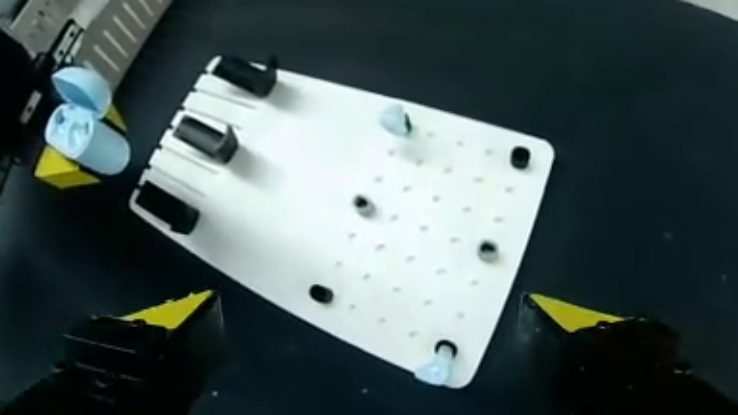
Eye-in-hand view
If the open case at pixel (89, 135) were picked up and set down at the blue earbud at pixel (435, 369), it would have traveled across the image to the right.
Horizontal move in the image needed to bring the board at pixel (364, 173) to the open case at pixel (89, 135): left.
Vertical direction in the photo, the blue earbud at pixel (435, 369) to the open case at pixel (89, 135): up.
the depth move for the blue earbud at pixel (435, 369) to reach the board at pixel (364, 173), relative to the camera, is farther
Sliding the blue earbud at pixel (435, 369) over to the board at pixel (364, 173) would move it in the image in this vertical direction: up.
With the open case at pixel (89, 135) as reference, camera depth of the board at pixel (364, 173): farther.
